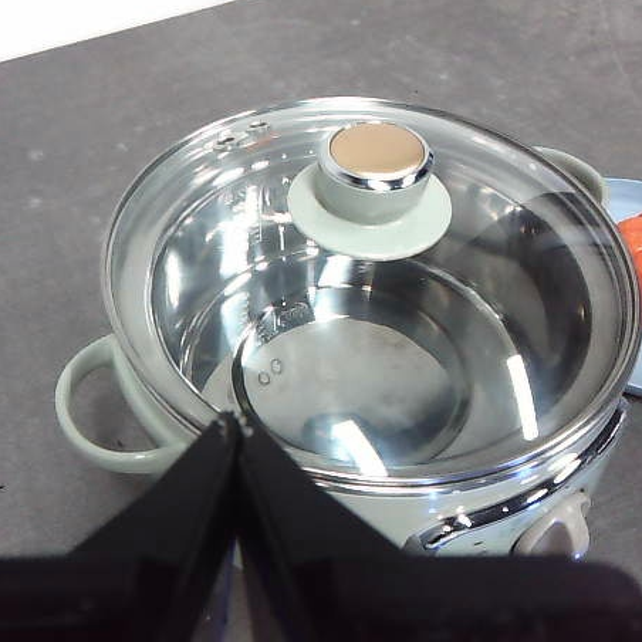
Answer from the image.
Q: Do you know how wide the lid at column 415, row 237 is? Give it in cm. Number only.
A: 23.2
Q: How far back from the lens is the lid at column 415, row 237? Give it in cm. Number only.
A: 25.8
